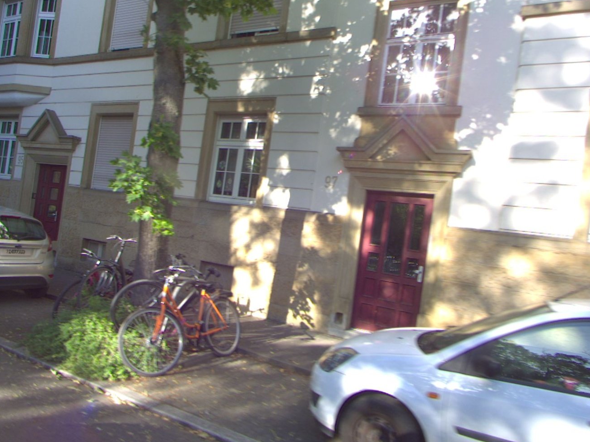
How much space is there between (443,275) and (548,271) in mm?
1323

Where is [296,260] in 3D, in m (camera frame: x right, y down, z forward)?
(0.03, 0.66, 7.71)

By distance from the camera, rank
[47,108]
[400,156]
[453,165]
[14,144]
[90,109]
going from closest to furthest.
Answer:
[453,165], [400,156], [90,109], [47,108], [14,144]

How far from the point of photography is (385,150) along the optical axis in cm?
721

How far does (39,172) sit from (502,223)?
10988mm

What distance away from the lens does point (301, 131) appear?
7.97 metres

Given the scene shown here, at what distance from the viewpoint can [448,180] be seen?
6769 mm

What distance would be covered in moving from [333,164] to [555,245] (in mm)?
3449

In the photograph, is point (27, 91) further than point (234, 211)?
Yes

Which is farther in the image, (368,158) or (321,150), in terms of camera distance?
(321,150)

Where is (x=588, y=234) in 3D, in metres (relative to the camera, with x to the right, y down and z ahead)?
(3.84, 0.18, 6.03)

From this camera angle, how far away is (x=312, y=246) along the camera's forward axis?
7579 millimetres

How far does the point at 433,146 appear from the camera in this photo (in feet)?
22.1

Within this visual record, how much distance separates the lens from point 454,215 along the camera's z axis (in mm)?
6768

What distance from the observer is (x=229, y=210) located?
8.42 m

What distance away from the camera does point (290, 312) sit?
25.1 feet

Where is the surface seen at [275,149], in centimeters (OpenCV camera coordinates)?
(-37, -125, 816)

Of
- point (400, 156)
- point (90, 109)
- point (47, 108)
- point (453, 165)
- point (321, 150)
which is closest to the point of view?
point (453, 165)

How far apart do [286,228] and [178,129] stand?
290cm

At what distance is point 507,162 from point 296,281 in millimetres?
3682

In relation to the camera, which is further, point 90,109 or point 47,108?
point 47,108

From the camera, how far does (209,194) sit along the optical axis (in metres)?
8.99

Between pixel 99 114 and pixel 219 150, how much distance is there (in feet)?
11.6
